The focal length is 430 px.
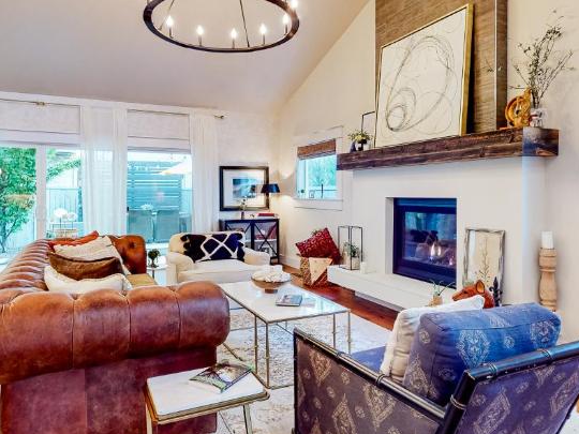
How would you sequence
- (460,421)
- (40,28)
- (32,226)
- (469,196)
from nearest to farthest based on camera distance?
(460,421), (469,196), (40,28), (32,226)

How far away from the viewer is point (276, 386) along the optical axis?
2.81m

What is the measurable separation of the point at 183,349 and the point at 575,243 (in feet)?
9.51

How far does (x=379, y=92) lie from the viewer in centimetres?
466

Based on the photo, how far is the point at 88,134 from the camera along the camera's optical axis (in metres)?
5.95

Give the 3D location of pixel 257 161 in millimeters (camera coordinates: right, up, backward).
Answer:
(-559, 971, -7271)

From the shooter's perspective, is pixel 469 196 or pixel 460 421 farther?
pixel 469 196

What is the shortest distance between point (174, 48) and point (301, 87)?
2.13m

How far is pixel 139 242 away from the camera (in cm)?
471

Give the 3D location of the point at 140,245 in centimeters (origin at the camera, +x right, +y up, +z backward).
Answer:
(-164, -30, -469)

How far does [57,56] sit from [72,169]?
1.72m

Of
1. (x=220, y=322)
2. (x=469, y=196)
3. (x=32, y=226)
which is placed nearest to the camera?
(x=220, y=322)

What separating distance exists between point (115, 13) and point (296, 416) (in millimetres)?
4461

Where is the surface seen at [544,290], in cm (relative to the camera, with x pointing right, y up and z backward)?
(187, -53, -331)

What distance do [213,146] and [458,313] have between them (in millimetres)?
5867

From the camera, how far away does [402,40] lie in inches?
172

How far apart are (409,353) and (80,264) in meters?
1.87

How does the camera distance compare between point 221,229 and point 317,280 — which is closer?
point 317,280

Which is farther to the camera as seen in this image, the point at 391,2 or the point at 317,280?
the point at 317,280

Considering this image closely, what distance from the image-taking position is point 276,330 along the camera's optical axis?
12.5 ft

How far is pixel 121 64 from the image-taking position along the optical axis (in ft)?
17.5

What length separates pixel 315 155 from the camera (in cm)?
628

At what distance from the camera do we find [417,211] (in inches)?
178
